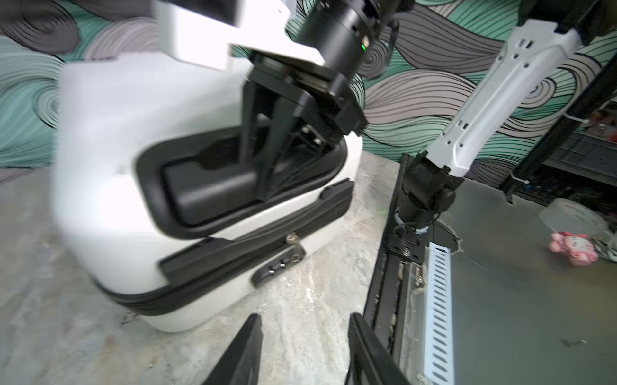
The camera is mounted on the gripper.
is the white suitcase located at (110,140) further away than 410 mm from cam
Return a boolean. False
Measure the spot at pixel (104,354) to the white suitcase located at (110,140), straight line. About 245 mm.
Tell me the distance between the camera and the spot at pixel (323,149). About 191 mm.
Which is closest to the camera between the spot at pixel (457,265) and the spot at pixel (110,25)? The spot at pixel (457,265).
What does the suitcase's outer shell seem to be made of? It seems to be made of smooth, hard plastic.
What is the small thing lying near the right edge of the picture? It's a small pink and white item that looks like a plush toy or trinket.
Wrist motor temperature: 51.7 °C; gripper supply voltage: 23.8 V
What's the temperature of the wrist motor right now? 51.7 °C
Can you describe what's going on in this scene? A white suitcase with black trim rests on a pale, stone-patterned surface, and a black robot gripper is reaching to its handle area. Another white and black robot arm part stands to the right beside a grey surface. Behind them is a backdrop of swirling green, grey and white patterns.
